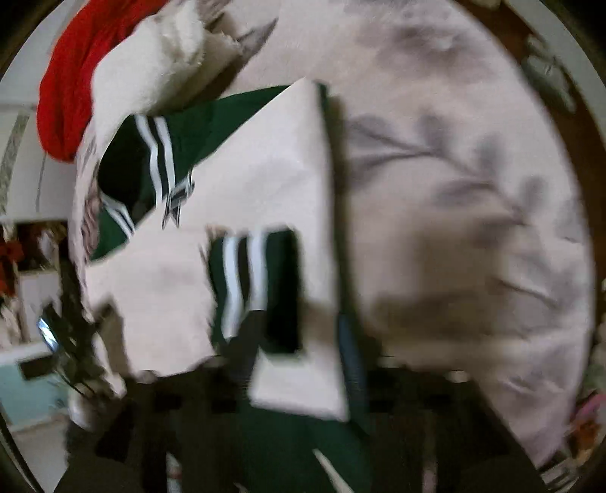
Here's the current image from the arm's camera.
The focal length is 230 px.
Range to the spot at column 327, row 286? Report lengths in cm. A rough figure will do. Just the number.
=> 14
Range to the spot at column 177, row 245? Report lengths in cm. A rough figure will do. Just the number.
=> 21
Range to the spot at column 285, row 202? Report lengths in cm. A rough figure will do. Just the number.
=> 16
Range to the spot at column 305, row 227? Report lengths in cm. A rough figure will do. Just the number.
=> 15
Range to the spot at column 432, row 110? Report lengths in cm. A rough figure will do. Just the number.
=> 13
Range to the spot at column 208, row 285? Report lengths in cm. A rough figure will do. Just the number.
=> 19
